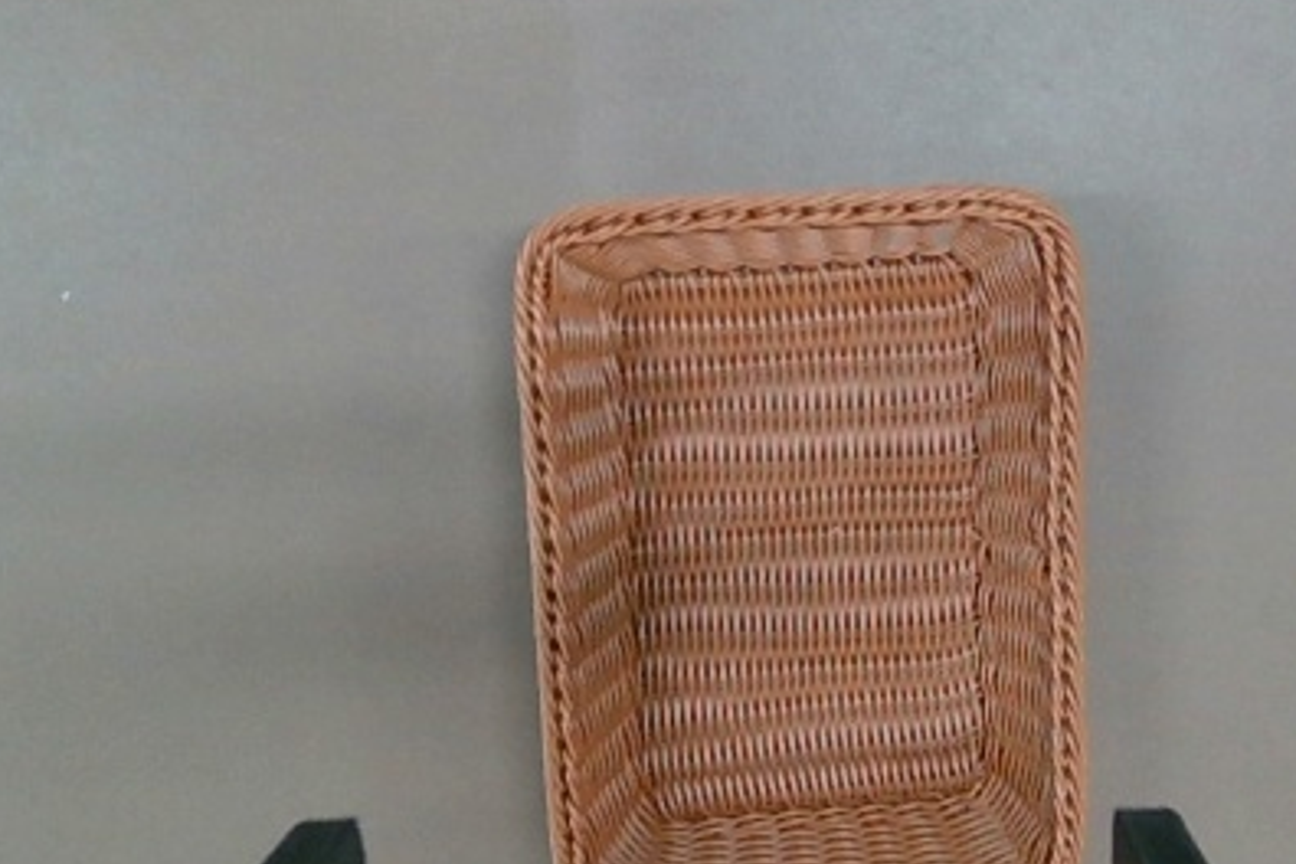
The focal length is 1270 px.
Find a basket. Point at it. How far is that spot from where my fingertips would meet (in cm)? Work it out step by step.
Where the fingertips would meet: at (742, 836), depth ≈ 16.4 cm
Basket: at (800, 404), depth ≈ 60.5 cm
Forward = object depth − fingertip depth = 60.5 − 16.4 = 44.1 cm
Right of the fingertips ≈ -0.2 cm
Down from the fingertips ≈ -4.6 cm
Distance = √(forward² + right² + down²) = √(44.1² + (-0.2)² + (-4.6)²) = 44.3 cm
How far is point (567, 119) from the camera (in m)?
0.589
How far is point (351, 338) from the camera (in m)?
0.600
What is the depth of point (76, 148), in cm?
58.5
